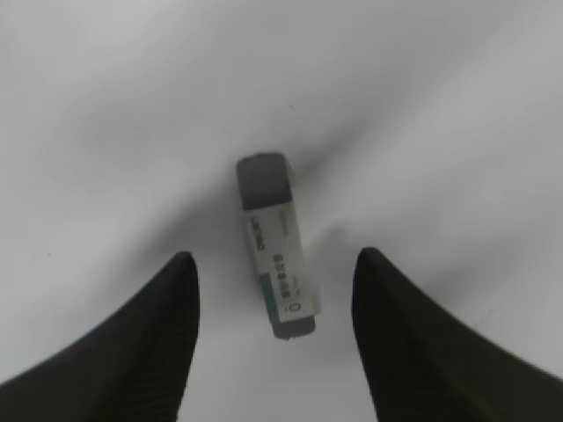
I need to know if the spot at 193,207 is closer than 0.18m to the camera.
yes
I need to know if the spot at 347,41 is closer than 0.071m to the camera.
no
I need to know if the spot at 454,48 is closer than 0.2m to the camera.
yes
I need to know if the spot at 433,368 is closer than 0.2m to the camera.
yes
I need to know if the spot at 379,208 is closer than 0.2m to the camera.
yes
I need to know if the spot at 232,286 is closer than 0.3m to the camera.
yes
